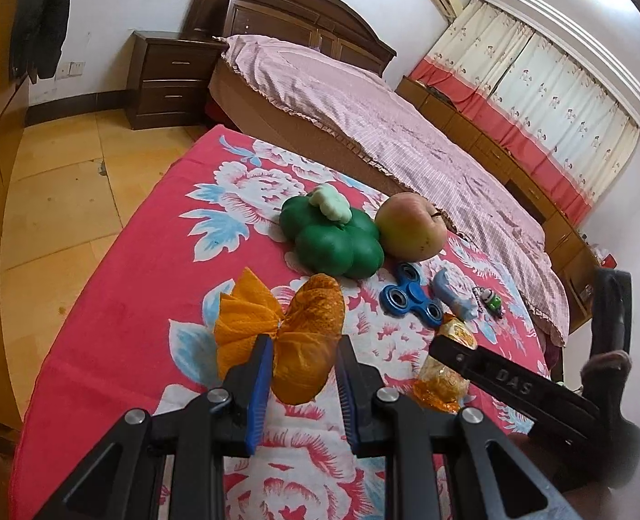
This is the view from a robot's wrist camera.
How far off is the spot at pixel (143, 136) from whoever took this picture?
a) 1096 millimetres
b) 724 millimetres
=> a) 1096 millimetres
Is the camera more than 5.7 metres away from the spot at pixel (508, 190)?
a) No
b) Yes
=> a) No
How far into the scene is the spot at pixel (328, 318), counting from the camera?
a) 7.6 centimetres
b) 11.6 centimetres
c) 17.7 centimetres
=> b) 11.6 centimetres
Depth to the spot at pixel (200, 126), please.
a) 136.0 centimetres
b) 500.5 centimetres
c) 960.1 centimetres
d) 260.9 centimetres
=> a) 136.0 centimetres
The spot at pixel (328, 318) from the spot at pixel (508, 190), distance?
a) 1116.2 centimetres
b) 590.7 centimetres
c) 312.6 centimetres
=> c) 312.6 centimetres
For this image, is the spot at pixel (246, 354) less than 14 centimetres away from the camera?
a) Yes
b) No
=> a) Yes
